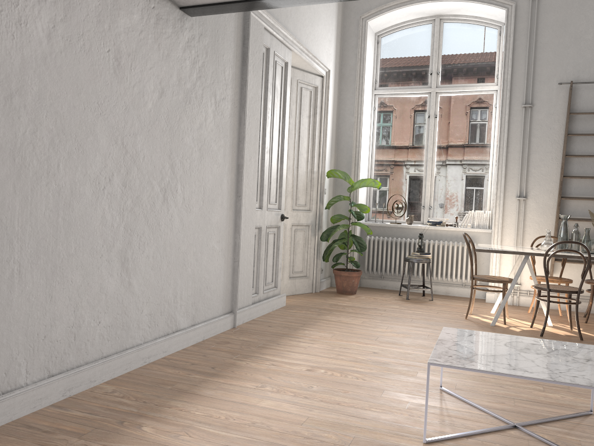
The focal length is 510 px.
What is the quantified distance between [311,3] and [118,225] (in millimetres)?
1901

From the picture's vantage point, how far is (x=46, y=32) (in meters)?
2.58

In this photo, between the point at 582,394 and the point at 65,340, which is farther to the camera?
the point at 582,394

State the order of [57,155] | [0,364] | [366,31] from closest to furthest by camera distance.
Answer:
[0,364] < [57,155] < [366,31]

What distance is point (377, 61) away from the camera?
7.62 metres

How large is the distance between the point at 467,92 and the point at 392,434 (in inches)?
228

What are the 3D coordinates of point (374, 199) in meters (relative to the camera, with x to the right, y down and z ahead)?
(1.16, -0.42, 7.69)

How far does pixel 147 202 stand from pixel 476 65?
18.1 ft

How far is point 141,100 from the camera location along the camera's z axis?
3.30 meters

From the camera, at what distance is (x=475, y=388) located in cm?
329

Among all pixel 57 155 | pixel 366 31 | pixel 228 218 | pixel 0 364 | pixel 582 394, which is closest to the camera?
pixel 0 364

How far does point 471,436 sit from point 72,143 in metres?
2.57

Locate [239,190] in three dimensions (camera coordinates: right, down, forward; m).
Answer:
(-0.51, -0.33, 4.58)

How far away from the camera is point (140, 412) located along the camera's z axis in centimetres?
266

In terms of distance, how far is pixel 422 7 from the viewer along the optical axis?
277 inches

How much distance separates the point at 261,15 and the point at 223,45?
831mm

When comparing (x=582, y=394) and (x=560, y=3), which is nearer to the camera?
(x=582, y=394)

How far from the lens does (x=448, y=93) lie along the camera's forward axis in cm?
727

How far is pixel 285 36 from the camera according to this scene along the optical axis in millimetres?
5395

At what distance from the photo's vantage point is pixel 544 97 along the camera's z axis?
6.39 metres

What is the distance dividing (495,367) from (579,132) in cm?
494

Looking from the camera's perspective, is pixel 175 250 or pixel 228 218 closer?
pixel 175 250

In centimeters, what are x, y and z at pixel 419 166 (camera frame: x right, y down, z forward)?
(178, -87, 744)
